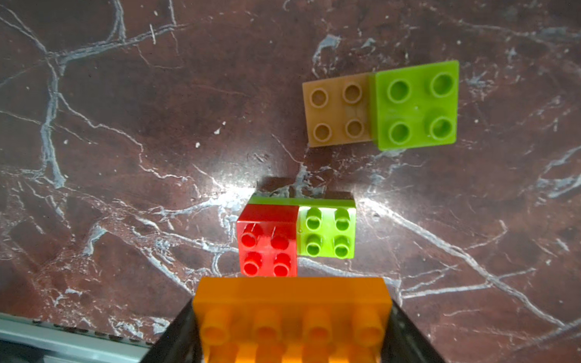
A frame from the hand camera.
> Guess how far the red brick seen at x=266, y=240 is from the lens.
Around 14.1 cm.
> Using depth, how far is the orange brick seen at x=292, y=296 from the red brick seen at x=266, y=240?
Around 5.7 cm.
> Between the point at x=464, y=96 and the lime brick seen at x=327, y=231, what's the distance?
Around 9.7 cm.
